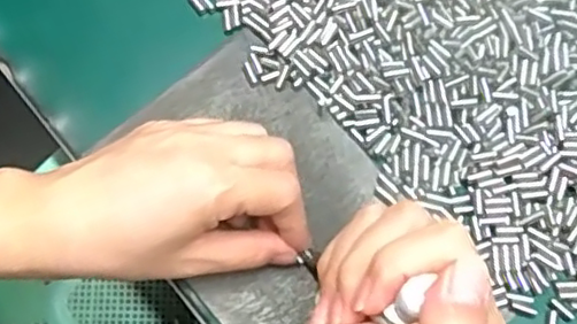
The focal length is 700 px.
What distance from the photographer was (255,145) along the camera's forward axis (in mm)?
320

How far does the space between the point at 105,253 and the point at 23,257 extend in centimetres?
3.4

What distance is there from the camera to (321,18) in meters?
0.381

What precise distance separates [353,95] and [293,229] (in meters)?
0.085

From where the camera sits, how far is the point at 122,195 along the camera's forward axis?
296 mm

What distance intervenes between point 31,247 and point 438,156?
0.647 feet

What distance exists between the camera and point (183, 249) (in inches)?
11.93

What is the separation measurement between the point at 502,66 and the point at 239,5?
0.146m

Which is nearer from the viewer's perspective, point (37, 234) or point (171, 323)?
point (37, 234)

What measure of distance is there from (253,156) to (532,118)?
0.148 m

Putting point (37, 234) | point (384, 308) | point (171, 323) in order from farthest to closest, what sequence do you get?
point (171, 323)
point (37, 234)
point (384, 308)

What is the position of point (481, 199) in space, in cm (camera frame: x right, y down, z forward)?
(9.6, 1.9, 34.9)

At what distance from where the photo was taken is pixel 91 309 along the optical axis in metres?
0.477

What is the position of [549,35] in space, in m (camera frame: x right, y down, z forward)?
(0.136, -0.065, 0.366)

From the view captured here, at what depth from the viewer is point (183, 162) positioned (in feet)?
0.975

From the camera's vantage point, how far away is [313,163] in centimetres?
36.7

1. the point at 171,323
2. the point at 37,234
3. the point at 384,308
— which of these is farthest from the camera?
the point at 171,323

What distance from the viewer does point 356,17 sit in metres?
0.374

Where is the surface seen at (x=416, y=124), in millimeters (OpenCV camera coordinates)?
(66, -19, 360)

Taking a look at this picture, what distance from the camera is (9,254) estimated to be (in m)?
0.294

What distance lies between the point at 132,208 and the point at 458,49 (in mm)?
185

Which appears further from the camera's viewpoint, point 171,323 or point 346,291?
point 171,323
